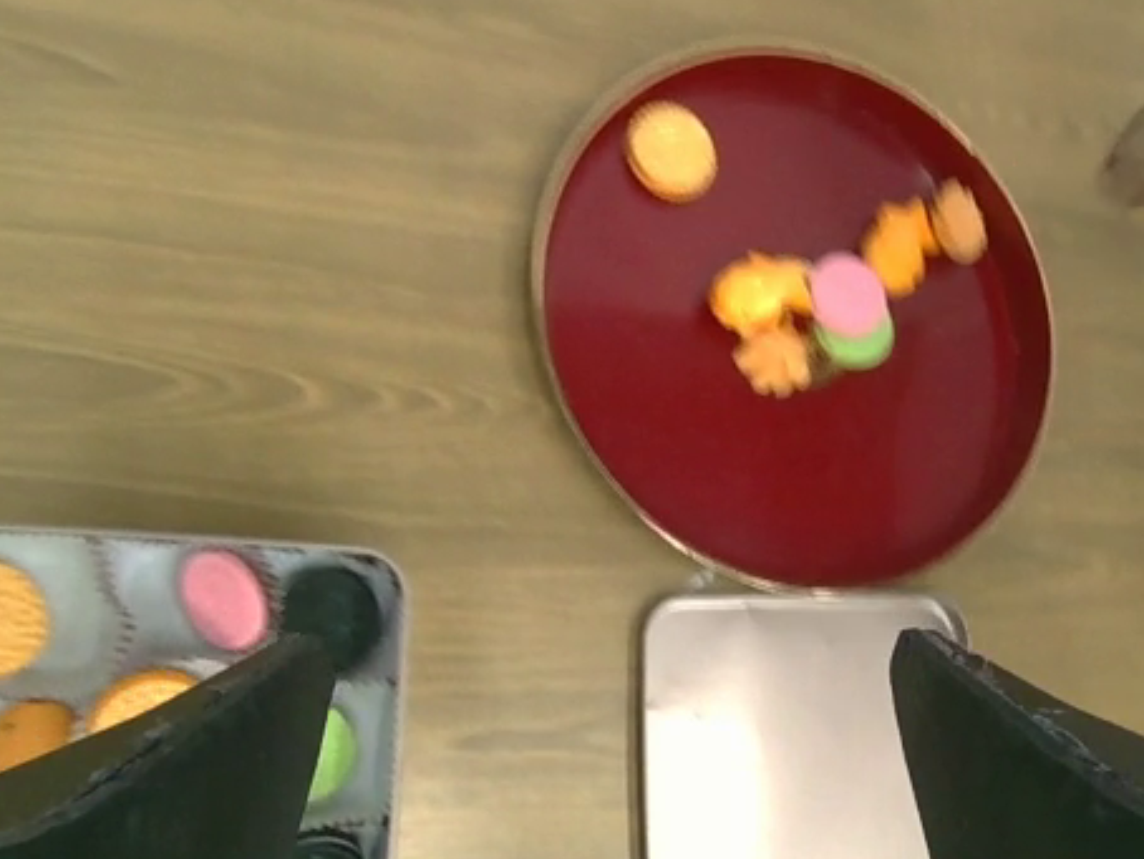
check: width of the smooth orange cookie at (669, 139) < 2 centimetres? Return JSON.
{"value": false}
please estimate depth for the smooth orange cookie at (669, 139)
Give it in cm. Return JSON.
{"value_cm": 52.0}
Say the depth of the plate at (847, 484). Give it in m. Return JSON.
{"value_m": 0.534}
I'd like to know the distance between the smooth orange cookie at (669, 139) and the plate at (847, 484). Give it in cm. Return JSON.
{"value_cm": 20.7}
